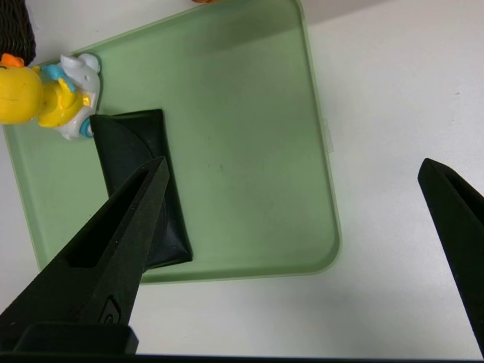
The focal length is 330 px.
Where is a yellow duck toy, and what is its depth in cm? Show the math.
Location: (9, 96)
Edges: (19, 123), (28, 68)
Span in pixels = sqrt((28 - 19)^2 + (123 - 68)^2) = 56 px
Actual span ≈ 4.8 cm
Depth = focal length * actual span / span in pixels = 330 * 4.8 / 56 = 28.3 cm
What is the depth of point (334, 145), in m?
0.30
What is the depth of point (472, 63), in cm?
25.9
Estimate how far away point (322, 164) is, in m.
0.30
